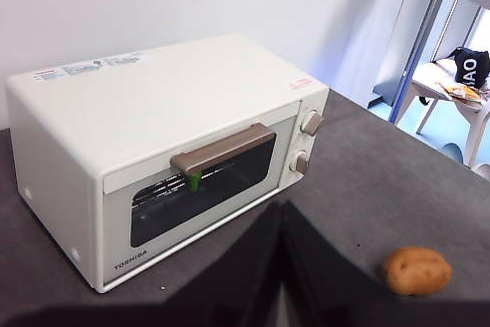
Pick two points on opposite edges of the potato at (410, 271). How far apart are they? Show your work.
True size ~ 9.3 cm
Edge pixels: (383, 271), (452, 271)
Apparent size = 452 - 383 = 69 px
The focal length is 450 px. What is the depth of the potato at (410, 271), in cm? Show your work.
Distance = focal length * true size / apparent size = 450 * 9.3 / 69 = 60.7 cm
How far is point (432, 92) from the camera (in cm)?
203.8
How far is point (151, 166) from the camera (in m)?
0.46
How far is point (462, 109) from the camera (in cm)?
198.0
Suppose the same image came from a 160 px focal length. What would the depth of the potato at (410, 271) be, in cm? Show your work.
Distance = focal length * true size / apparent size = 160 * 9.3 / 69 = 21.6 cm
